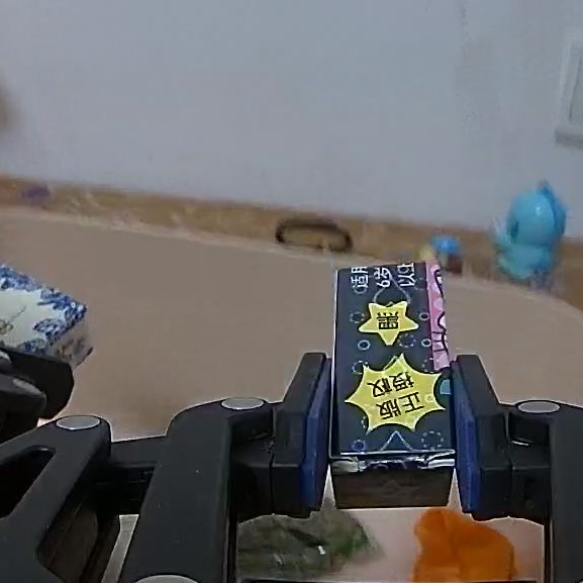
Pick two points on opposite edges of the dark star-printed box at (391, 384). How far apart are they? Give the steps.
Real size ≈ 1.9 cm
Edge pixels: (333, 384), (450, 384)
Size in the image = 450 - 333 = 117 px
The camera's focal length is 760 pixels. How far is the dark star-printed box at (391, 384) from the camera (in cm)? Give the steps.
Depth = focal length * real size / size in the image = 760 * 1.9 / 117 = 12.3 cm
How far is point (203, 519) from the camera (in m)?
0.069
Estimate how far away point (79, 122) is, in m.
0.609
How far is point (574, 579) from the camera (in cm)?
6.0
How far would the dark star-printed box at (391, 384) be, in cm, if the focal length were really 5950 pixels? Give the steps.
Depth = focal length * real size / size in the image = 5950 * 1.9 / 117 = 96.6 cm
